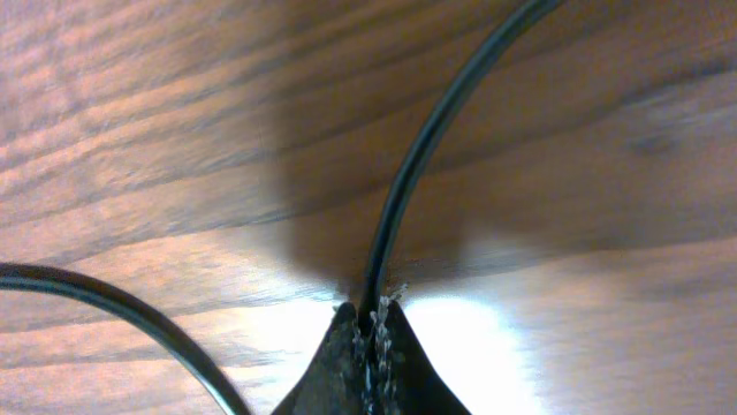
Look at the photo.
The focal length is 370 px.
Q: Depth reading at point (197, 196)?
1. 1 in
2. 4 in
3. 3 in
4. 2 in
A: 2
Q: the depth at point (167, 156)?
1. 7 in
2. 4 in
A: 2
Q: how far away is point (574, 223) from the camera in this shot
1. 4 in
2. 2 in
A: 1
